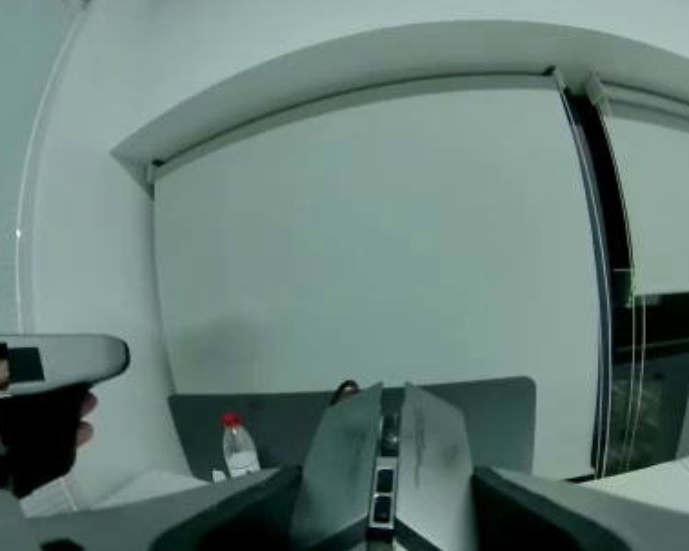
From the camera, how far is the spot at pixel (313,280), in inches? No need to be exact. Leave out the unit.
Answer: 27
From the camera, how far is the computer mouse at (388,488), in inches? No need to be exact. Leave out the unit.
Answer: 3
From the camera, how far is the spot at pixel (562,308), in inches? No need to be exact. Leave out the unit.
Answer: 20
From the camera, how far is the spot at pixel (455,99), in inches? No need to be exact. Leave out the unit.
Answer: 25
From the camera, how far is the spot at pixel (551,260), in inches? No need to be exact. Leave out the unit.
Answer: 21
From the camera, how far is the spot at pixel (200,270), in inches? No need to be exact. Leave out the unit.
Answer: 31
